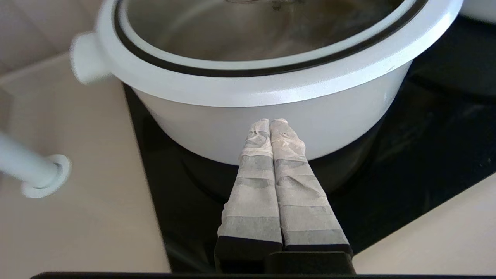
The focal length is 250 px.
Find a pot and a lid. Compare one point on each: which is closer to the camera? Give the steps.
Pot: pixel (217, 68), depth ≈ 17.3 cm
Lid: pixel (179, 41), depth ≈ 36.1 cm
Compare the depths: 17.3 < 36.1
Answer: pot
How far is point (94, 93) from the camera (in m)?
0.375
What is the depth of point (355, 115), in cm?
21.2
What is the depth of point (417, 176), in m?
0.238
